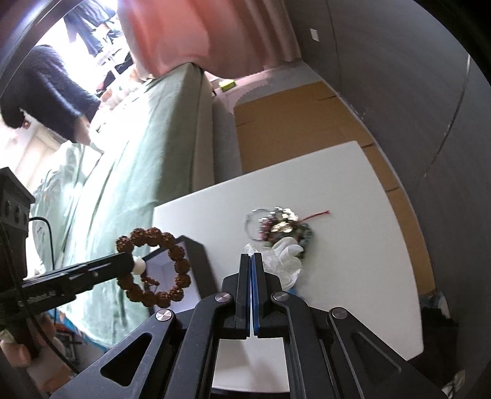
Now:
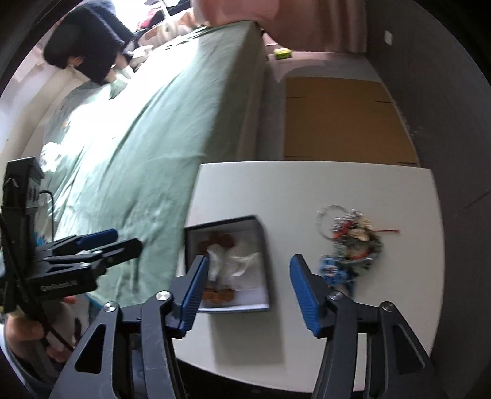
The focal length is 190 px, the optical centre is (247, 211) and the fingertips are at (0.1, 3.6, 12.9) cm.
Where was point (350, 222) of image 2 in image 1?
[270, 219]
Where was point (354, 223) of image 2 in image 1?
[274, 219]
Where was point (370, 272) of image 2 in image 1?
[307, 260]
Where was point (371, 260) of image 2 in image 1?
[301, 248]
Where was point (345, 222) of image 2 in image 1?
[267, 220]
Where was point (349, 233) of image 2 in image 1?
[272, 230]
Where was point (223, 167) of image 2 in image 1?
[170, 205]
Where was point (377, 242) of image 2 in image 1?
[304, 229]
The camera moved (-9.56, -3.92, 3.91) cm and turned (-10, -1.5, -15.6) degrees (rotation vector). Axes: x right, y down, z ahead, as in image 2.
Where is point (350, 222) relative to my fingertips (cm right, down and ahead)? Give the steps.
In image 1: (270, 219)
Lens distortion: too large to triangulate
Depth by eye: about 23.2 cm
Right of the camera: about 14.0 cm
Down from the camera: about 1.5 cm
From the fingertips = (right, down, depth) - fingertips = (14.0, 1.5, 23.2) - (0.1, 3.6, 12.9) = (13.9, -2.1, 10.3) cm
Between the fingers? no
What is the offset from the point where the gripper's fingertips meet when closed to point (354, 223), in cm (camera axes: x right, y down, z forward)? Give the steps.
In image 1: (274, 219)
Lens distortion: too large to triangulate
Depth by eye: about 22.8 cm
Right of the camera: about 14.4 cm
Down from the camera: about 1.7 cm
From the fingertips = (right, down, depth) - fingertips = (14.4, 1.7, 22.8) - (0.1, 3.6, 12.9) = (14.3, -1.9, 9.9) cm
Between the fingers? no
